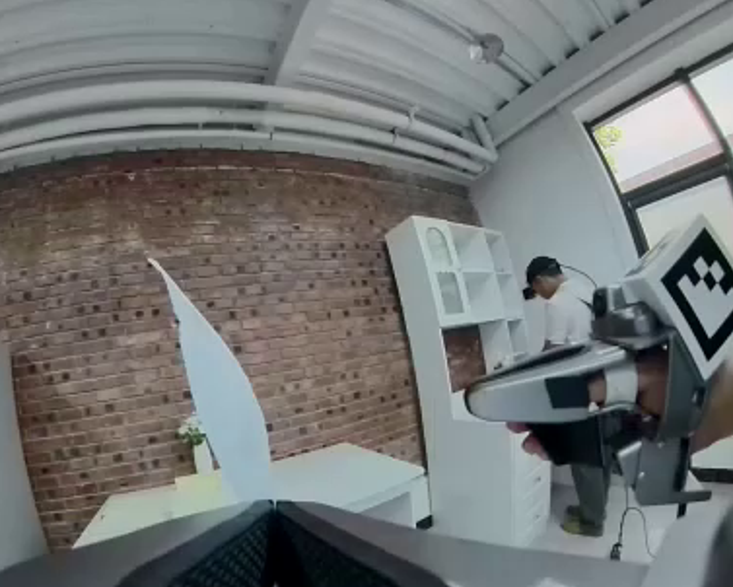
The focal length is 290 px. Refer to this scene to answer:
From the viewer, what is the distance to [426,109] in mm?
2427

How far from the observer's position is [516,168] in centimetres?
265.1

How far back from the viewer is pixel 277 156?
184.8 cm

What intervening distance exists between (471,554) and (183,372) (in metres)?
1.397

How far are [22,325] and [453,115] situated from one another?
3.387m

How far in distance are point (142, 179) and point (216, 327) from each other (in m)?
0.944

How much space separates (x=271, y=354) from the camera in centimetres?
140.0

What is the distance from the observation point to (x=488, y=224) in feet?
9.584

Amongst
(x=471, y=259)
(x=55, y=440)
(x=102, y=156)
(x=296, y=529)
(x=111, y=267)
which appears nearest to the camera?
(x=296, y=529)

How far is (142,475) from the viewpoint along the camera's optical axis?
86.1 cm

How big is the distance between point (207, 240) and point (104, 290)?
0.583 metres

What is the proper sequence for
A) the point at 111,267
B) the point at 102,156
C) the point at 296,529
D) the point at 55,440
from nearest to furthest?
the point at 296,529
the point at 55,440
the point at 111,267
the point at 102,156

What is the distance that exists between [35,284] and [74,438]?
0.770 metres

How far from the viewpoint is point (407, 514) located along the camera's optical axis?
0.949 meters

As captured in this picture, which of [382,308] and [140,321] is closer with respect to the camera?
[140,321]

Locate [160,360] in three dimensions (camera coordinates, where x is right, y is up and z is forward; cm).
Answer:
(-91.9, -27.5, 108.0)

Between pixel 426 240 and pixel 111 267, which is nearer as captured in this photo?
pixel 111 267

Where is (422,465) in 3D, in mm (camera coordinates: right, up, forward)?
(421, -1089, 1747)

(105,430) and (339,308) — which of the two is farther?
(339,308)

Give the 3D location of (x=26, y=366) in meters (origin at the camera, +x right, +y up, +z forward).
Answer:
(-1.454, -0.234, 0.705)

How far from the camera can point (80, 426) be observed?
2.539ft

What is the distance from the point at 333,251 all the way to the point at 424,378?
944mm

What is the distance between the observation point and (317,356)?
60.85 inches
